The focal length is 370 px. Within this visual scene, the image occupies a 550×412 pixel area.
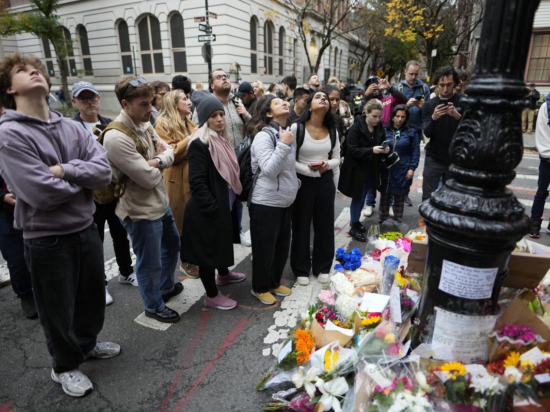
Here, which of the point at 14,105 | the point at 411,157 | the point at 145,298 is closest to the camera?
the point at 14,105

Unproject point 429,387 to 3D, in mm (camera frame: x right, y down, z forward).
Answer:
(729, 860, 1716)

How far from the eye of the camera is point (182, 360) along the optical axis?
2.80m

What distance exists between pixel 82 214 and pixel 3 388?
1.39 meters

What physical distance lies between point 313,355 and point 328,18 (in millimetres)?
21926

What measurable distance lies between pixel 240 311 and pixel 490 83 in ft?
8.97

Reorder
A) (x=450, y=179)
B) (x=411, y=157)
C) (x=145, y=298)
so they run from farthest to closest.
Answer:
(x=411, y=157)
(x=145, y=298)
(x=450, y=179)

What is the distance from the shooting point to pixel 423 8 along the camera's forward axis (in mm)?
18547

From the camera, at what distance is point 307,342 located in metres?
2.30

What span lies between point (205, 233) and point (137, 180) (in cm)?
72

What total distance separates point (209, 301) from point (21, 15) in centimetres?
2129

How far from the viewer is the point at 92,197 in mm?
2407

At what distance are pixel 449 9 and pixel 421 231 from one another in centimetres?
2174

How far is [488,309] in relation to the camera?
1.81 metres

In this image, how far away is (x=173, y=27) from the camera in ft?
67.2

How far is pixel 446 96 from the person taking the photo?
4595mm

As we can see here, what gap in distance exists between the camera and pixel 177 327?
321 centimetres

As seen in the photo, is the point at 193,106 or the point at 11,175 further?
the point at 193,106

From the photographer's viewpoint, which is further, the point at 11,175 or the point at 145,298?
the point at 145,298

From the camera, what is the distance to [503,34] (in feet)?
4.83

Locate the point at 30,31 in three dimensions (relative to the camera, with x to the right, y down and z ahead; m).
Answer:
(-11.75, -8.41, 18.21)

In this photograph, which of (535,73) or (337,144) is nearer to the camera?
(337,144)

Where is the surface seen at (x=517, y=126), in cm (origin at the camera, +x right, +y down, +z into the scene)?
(105, -34, 155)
